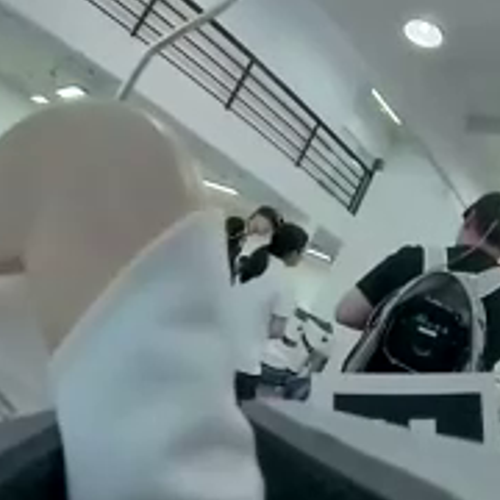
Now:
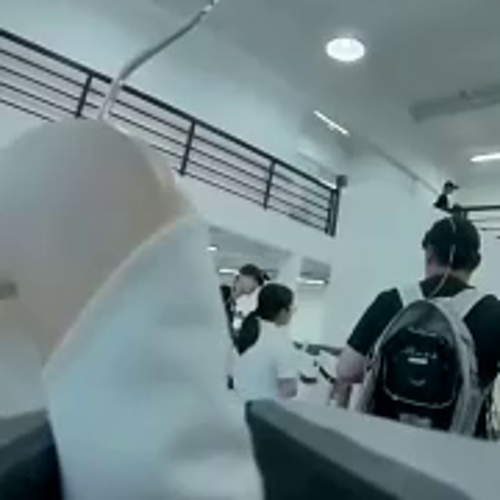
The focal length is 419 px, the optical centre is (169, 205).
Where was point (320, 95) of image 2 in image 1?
[383, 74]
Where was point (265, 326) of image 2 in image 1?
[273, 261]
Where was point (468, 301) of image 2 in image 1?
[493, 281]
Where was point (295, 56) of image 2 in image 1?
[371, 26]
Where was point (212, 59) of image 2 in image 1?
[289, 8]
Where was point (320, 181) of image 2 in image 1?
[358, 158]
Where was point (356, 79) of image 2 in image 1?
[424, 67]
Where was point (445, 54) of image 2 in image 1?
out of view
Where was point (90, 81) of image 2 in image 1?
out of view
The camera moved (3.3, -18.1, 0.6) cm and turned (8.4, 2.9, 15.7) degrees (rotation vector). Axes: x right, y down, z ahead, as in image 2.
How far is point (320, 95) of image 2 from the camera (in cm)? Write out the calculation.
In image 1: (383, 74)
Lens distortion: too large to triangulate
Depth ≈ 696.9 cm
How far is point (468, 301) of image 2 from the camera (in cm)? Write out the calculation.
In image 1: (493, 281)
Lens distortion: too large to triangulate
Depth ≈ 120.0 cm
